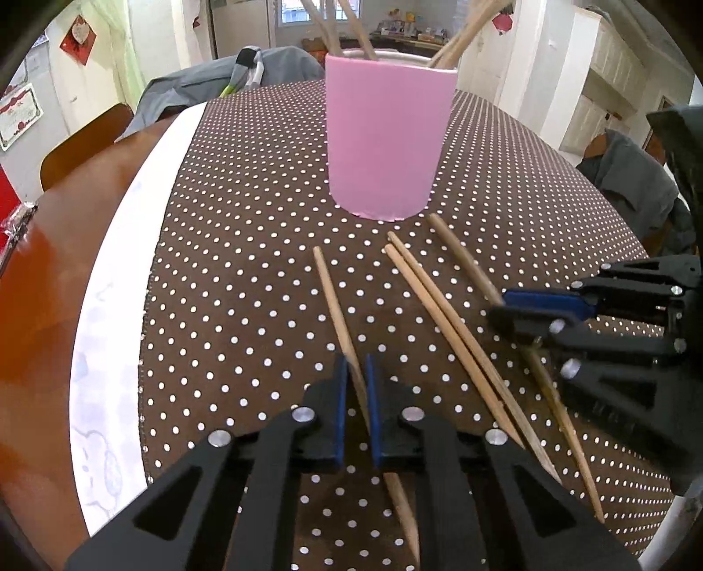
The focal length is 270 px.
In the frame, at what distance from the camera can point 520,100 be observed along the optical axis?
193.5 centimetres

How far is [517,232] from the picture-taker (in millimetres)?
184

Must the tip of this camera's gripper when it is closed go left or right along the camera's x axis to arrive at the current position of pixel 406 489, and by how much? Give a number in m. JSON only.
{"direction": "right", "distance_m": 0.023}

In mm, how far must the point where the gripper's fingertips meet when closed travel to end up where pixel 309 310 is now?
37

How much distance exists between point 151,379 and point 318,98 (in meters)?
0.420

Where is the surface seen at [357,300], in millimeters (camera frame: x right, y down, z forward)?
(2, 4, 146)

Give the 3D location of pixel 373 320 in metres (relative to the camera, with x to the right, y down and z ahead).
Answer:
(0.010, 0.014, 0.141)

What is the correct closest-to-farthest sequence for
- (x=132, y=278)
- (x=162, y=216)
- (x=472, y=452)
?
(x=472, y=452) < (x=132, y=278) < (x=162, y=216)

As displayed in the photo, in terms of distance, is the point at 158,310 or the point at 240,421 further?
the point at 158,310

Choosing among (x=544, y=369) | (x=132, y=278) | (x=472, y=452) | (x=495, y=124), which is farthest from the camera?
(x=495, y=124)

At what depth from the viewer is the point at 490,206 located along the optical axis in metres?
0.199

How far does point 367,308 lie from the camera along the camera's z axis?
0.143 m

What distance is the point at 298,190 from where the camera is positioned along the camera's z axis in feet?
0.651

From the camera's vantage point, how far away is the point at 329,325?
0.137 metres

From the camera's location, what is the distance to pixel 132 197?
0.199 metres

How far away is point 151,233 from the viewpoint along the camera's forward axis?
0.561 feet

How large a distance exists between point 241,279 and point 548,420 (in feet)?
0.642

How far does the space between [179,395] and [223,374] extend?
29 millimetres

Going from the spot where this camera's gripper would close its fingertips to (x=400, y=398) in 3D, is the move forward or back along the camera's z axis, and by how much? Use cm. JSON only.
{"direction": "back", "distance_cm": 4.0}

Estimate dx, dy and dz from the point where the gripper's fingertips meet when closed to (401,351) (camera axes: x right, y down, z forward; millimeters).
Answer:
(24, -6, 1)

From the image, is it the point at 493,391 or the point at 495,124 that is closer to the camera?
the point at 493,391

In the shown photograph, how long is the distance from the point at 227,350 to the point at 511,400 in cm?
14.9

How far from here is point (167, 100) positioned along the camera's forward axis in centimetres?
37.8

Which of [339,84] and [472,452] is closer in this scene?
[472,452]

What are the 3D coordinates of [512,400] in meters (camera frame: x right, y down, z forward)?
(0.081, 0.055, 0.113)

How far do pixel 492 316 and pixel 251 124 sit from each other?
34.0cm

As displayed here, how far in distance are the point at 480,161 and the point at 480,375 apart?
0.774 ft
